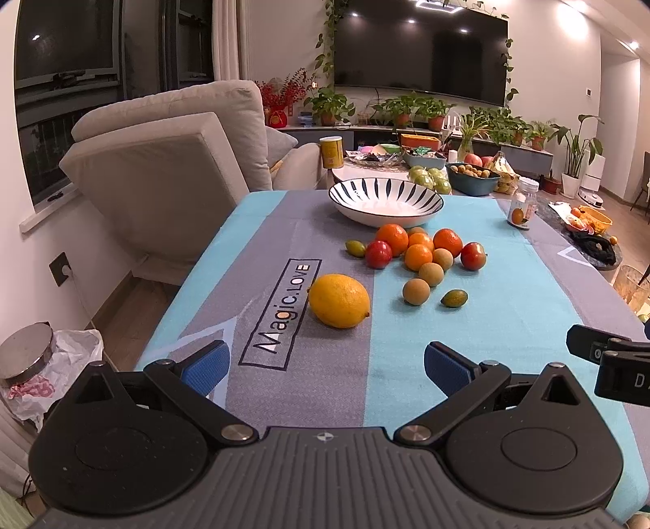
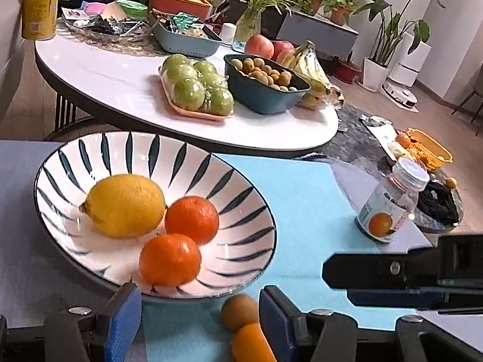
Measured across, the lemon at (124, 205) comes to 0.056 m.
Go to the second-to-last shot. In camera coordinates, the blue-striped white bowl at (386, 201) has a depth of 0.507 m.
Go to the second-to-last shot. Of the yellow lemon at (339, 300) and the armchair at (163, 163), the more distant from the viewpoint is the armchair.
